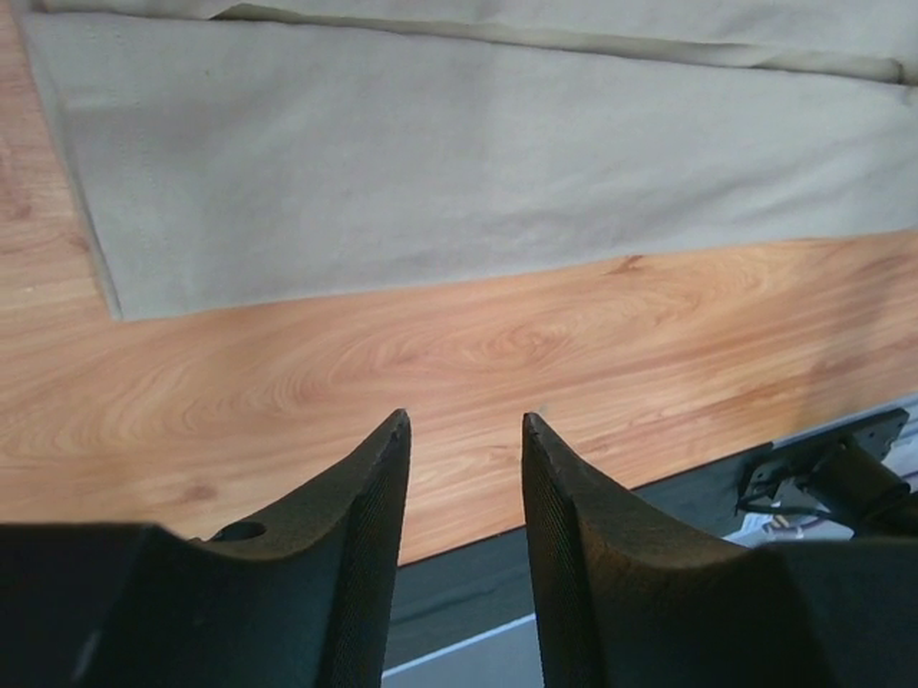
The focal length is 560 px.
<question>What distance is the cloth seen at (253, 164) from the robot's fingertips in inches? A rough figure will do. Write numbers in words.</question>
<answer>five inches</answer>
